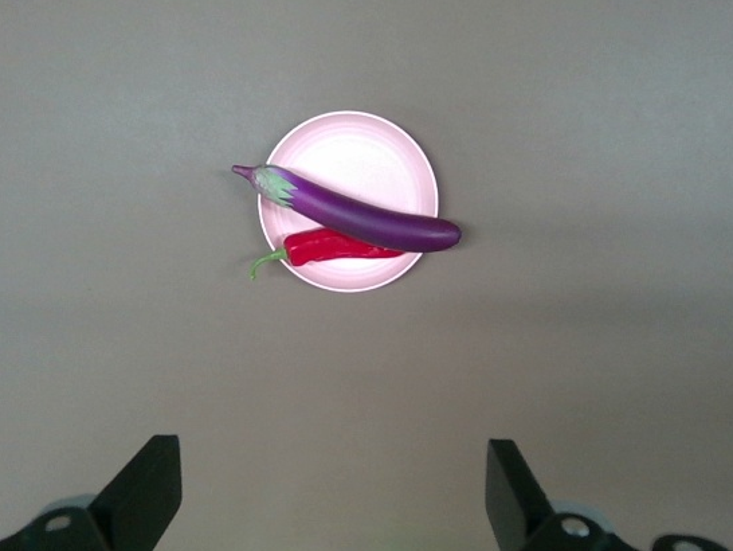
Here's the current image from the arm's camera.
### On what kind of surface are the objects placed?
A plain, greyish flat surface.

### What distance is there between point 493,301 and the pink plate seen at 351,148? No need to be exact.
approximately 24 cm

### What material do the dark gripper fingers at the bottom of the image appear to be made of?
Apparently black plastic or metal.

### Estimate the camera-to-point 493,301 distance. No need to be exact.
approximately 62 cm

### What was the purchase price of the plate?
The photo cannot show its price.

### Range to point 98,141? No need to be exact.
approximately 59 cm

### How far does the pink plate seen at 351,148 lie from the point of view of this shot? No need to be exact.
approximately 58 cm

